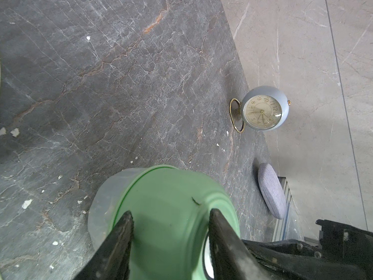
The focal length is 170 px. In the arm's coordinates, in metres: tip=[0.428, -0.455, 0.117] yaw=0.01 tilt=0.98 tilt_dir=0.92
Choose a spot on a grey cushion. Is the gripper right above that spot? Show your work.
Grey cushion: at (272, 191)
Spot straight below the gripper: (171, 221)
Error right in the image ≈ 0.391 m
Error up in the image ≈ -0.018 m, ignoring height (the point only appears above the landing spot because of the viewpoint)
Image right, in the arm's axes = (cos(yaw), sin(yaw)) = (cos(0.01), sin(0.01)) = (1.000, 0.010)
Image up, in the arm's axes = (-sin(yaw), cos(yaw)) = (-0.010, 1.000)
Move = error right · image right + error up · image up = 0.391 · (1.000, 0.010) + (-0.018) · (-0.010, 1.000) = (0.391, -0.014) m
New position = tip + move = (0.428, -0.455) + (0.391, -0.014) = (0.819, -0.469) m
Length of the move = √(0.391² + (-0.014)²) = 0.391 m
Lined up (within 0.02 m)? 0.391 ≥ 0.02, so no
